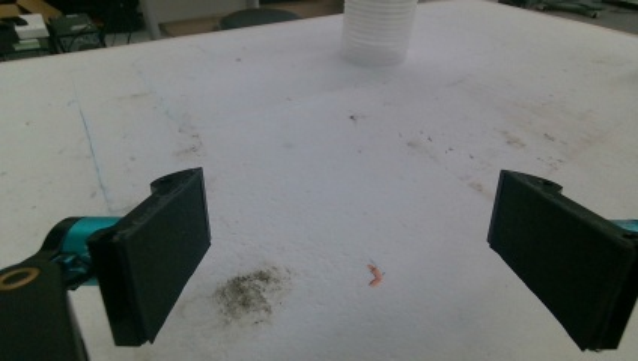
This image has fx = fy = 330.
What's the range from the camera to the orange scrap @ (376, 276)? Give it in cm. 14.6
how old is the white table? Can't tell from the photo.
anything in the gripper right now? No, the jaws are open and empty.
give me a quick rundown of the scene Two black gripper jaws with teal parts are open over a scuffed white tabletop. There's a dark smudge and a small orange-red mark or scrap near the front, and a faint blue line on the left. A translucent ribbed stack that looks like plastic cups stands near the far edge, with dark clutter in the background.
